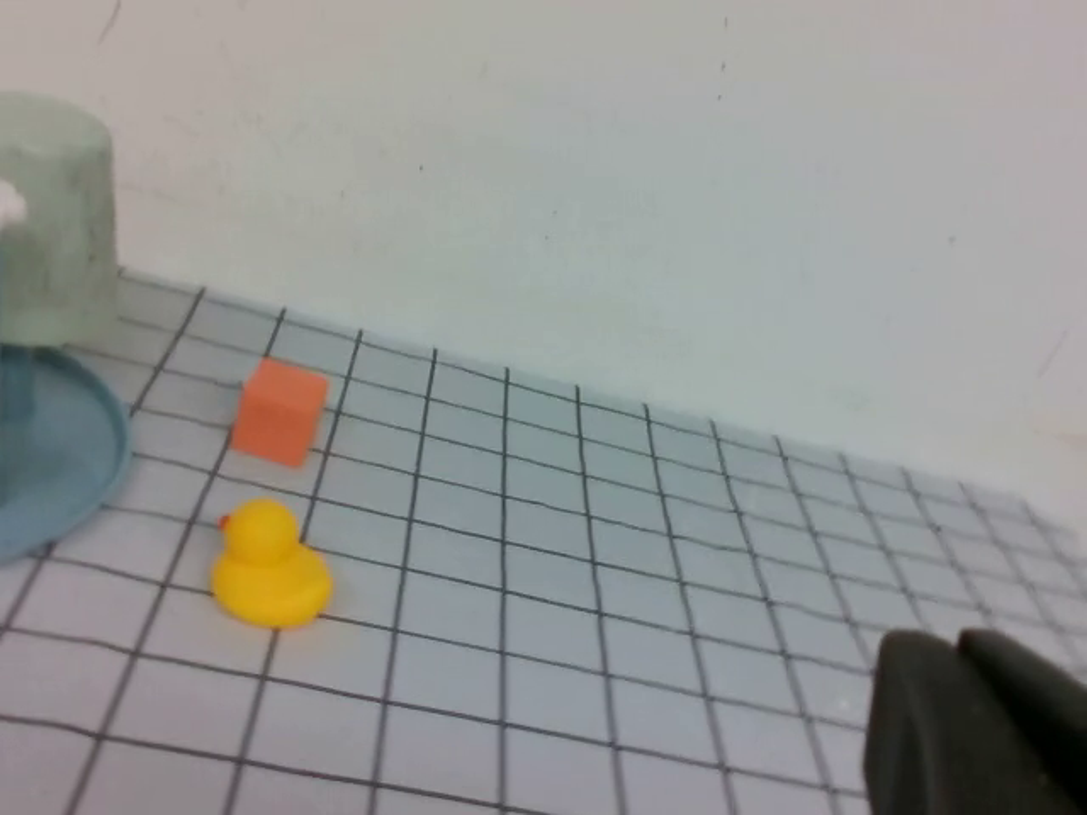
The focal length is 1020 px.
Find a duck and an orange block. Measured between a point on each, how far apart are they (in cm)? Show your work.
Duck: at (270, 567), depth ~ 43.6 cm
Orange block: at (279, 408), depth ~ 52.5 cm
Offset across the image ~ 7.1 cm
Depth offset = 52.5 - 43.6 = 8.9 cm
Straight-line distance = sqrt(offset across the image**2 + depth offset**2) = sqrt(7.1**2 + 8.9**2) = 11.4 cm
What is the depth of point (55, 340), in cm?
45.5
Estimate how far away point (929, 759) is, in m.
0.087
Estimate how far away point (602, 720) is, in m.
0.454
